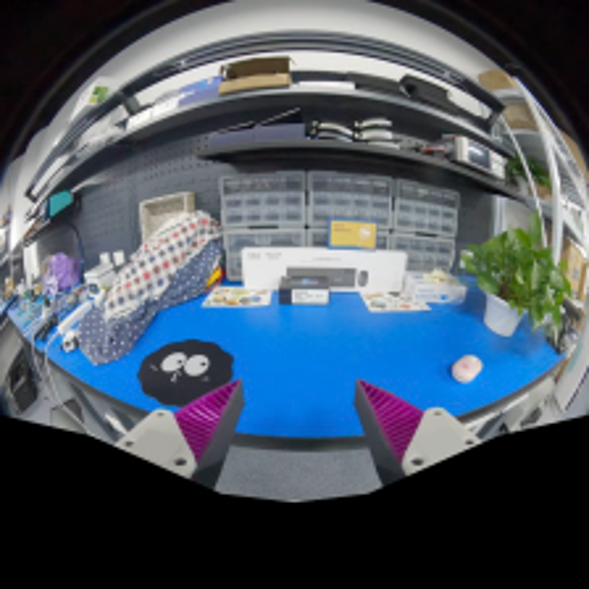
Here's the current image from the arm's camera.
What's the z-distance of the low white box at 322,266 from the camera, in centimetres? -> 71.7
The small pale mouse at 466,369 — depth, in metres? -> 0.332
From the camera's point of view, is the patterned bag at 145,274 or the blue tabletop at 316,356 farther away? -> patterned bag
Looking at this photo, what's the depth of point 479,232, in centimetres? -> 82.1
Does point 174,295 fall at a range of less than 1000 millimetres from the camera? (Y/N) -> Y.
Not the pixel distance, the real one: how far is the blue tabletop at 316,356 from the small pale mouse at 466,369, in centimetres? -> 31.4
